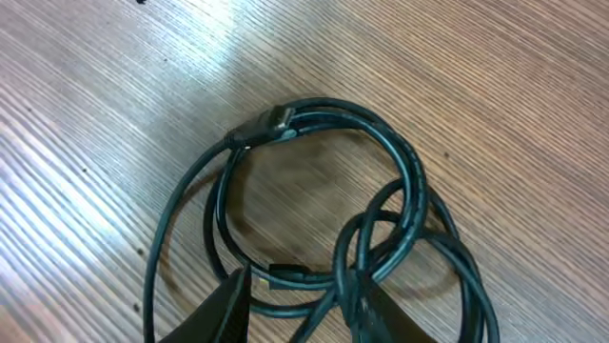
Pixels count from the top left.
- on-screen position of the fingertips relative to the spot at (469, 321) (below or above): Above.
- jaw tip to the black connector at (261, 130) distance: 0.105 metres.
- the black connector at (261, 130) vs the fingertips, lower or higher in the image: Higher.
